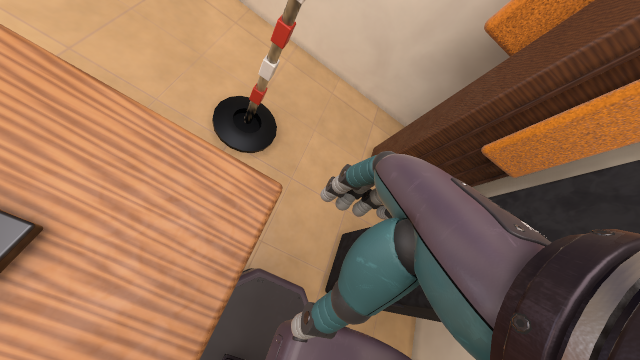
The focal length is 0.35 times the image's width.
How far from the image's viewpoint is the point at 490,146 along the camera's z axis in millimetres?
1102

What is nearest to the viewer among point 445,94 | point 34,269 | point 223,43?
point 34,269

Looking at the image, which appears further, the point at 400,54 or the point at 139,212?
the point at 400,54

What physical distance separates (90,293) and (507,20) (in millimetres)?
1582

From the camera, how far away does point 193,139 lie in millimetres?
473

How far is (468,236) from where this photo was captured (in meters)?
0.074

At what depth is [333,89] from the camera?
184.2 cm

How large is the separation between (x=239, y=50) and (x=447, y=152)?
1.416m

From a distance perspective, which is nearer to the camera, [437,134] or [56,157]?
[56,157]

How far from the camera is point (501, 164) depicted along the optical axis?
114.6 cm

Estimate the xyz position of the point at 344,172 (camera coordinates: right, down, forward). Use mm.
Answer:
(18, -6, 182)

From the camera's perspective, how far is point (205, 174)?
46.3 centimetres

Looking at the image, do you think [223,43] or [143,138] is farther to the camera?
[223,43]

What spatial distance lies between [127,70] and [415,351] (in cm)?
217.8

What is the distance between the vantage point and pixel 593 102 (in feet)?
2.704

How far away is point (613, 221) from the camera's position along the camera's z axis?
19.07 inches

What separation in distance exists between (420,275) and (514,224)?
3.4 centimetres

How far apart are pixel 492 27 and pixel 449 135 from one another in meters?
0.494

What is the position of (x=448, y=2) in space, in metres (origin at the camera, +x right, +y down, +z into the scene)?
(0.700, -0.967, 1.315)

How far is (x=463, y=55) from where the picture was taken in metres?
1.501

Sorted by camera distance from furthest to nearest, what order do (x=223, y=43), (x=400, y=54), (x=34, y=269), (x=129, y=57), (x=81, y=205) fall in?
(x=400, y=54), (x=223, y=43), (x=129, y=57), (x=81, y=205), (x=34, y=269)

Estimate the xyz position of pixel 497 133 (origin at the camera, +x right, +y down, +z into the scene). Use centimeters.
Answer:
(83.2, -21.8, 113.2)

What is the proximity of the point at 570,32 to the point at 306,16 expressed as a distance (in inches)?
54.05
